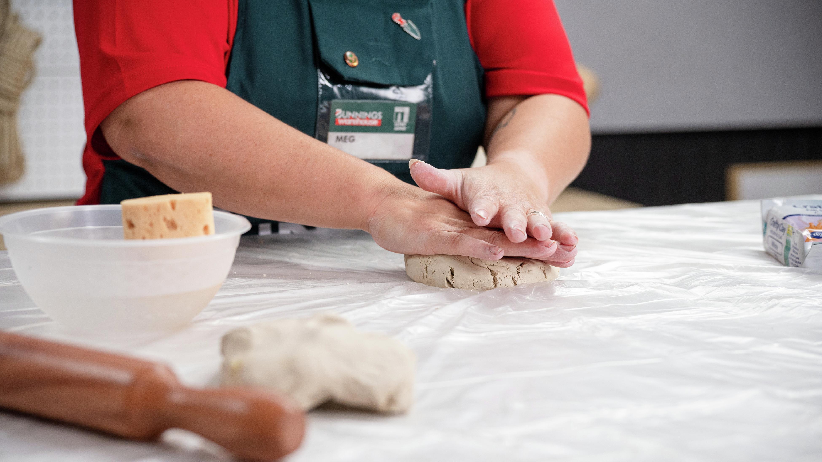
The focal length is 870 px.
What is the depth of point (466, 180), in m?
0.829
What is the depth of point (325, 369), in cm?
51.9
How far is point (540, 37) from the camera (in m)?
1.105
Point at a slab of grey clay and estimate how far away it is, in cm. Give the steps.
Location: (476, 271)
Edges: (405, 270), (558, 273)
Size in the image = √((558 − 405)² + (273 − 270)²) = 153 px
Physical size ≈ 13.8 cm
Distance = focal length × physical size ÷ size in the image = 870 × 13.8 ÷ 153 = 78.5 cm
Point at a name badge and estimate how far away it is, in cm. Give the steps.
Location: (373, 129)
Edges: (328, 123), (413, 133)
Size in the image = √((413 − 328)² + (133 − 123)²) = 86 px
Physical size ≈ 10.2 cm
Distance = focal length × physical size ÷ size in the image = 870 × 10.2 ÷ 86 = 103.2 cm
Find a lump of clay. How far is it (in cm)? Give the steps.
Location: (322, 363)
Edges: (223, 347), (413, 378)
Size in the image = √((413 − 223)² + (378 − 347)²) = 193 px
Physical size ≈ 11.6 cm
Distance = focal length × physical size ÷ size in the image = 870 × 11.6 ÷ 193 = 52.3 cm
